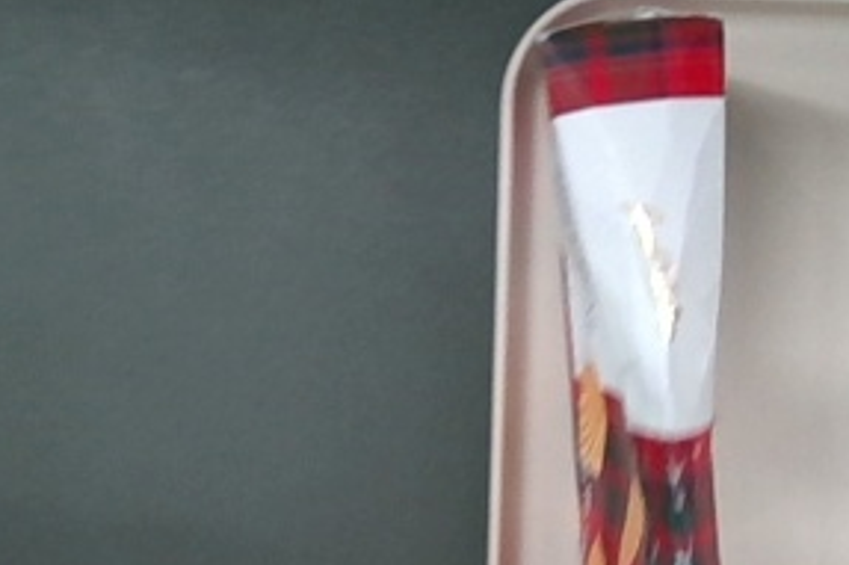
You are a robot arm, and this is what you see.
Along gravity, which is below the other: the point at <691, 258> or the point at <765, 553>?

It's the point at <765, 553>.

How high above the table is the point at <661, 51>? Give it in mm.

Its height is 102 millimeters.

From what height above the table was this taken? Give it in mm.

The camera is at 362 millimeters.

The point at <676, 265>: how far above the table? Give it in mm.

Its height is 109 millimeters.

